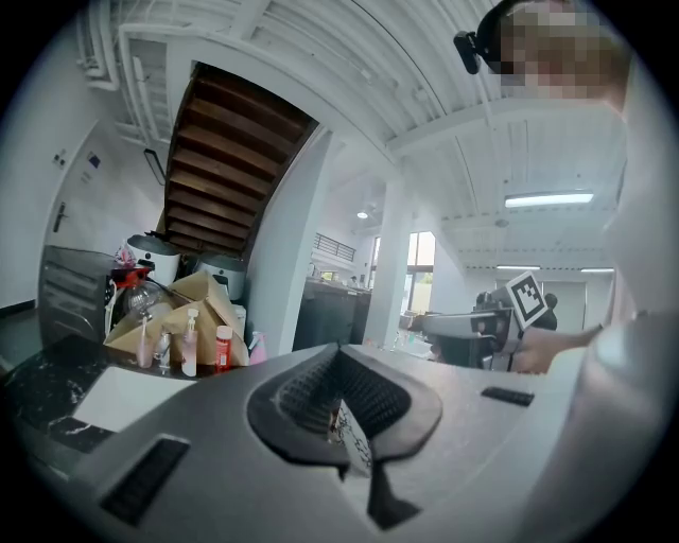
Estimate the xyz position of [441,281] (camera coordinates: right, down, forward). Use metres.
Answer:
(3.318, 0.434, 4.623)

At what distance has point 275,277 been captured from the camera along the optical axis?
132.4 cm

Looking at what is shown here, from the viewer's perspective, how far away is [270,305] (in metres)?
1.27

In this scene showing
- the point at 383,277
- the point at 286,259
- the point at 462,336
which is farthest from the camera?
the point at 383,277

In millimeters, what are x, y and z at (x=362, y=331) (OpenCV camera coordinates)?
(247, 671, 1612)

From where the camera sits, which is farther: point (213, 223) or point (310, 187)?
point (213, 223)

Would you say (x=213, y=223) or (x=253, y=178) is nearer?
(x=253, y=178)

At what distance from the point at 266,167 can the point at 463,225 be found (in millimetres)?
3336

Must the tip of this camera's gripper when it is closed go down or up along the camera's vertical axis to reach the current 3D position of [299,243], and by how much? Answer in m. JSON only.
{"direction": "up", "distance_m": 0.228}

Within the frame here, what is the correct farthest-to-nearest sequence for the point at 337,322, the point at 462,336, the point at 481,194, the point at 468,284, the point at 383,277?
the point at 468,284 → the point at 481,194 → the point at 383,277 → the point at 337,322 → the point at 462,336

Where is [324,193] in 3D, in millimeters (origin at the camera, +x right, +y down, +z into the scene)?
(-116, -588, 1184)

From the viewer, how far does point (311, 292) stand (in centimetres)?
127.5

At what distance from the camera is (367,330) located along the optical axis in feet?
4.97

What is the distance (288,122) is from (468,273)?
6.58m

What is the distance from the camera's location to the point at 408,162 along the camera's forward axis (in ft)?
5.57

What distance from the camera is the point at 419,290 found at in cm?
459.7

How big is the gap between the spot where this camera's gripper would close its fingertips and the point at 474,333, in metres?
0.18

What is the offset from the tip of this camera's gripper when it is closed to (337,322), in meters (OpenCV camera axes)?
(-0.017, 0.437, 1.271)

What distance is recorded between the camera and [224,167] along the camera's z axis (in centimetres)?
139.6

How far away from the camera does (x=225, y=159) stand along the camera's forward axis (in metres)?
1.35

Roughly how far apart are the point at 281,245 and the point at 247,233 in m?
1.29

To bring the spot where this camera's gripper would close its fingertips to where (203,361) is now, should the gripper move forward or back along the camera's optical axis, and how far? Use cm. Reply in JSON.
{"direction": "forward", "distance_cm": 40.6}

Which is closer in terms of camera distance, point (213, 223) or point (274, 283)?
point (274, 283)

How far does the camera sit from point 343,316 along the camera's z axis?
4.692 feet

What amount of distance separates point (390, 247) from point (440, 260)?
13.214 ft

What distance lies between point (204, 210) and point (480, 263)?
6993 mm

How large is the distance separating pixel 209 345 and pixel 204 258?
3.931 ft
